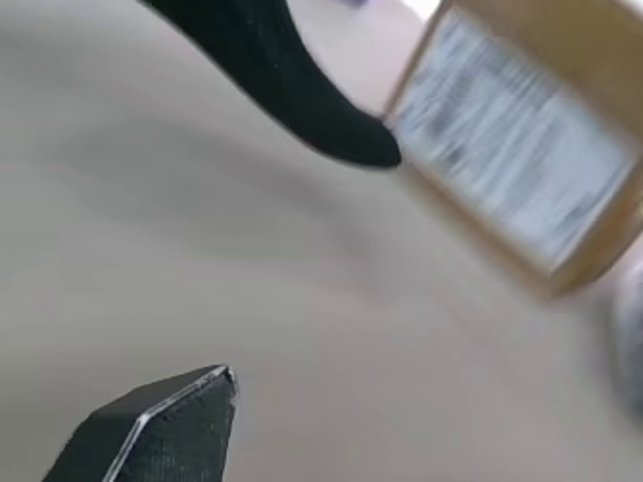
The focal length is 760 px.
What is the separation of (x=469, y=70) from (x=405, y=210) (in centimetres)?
7.5

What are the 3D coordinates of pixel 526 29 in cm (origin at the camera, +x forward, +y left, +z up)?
(34.9, -9.5, 9.7)

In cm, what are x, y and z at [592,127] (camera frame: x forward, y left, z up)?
(33.9, -12.4, 5.2)

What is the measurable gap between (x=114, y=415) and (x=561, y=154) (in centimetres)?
30.7

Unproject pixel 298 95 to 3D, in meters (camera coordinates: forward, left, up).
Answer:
(0.258, 0.007, 0.048)

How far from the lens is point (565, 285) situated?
36.3 centimetres

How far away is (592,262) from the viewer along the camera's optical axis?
358mm

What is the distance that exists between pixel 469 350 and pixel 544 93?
0.133 meters

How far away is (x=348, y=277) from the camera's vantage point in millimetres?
301

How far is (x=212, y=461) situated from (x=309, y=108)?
186 mm

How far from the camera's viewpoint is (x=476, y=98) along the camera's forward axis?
36.7 cm

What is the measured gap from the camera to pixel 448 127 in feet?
1.242

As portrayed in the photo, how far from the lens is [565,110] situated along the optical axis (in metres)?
0.344

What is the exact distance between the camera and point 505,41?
1.167ft

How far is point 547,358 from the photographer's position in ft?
1.038

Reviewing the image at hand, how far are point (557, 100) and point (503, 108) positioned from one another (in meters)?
0.026

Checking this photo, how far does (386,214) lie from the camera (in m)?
0.372
